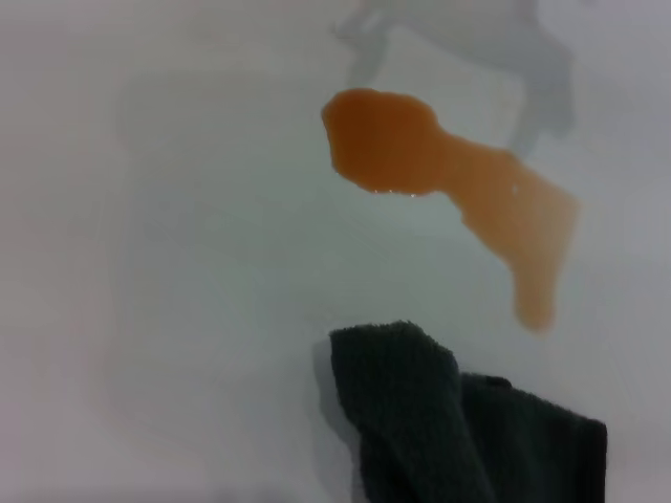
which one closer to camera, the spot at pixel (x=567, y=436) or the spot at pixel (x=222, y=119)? spot at pixel (x=567, y=436)
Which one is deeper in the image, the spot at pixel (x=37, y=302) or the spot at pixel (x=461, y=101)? spot at pixel (x=461, y=101)
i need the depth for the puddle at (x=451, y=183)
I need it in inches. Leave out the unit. 10.2
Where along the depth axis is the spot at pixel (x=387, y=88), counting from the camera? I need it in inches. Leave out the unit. 11.0
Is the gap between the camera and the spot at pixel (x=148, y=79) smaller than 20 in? yes
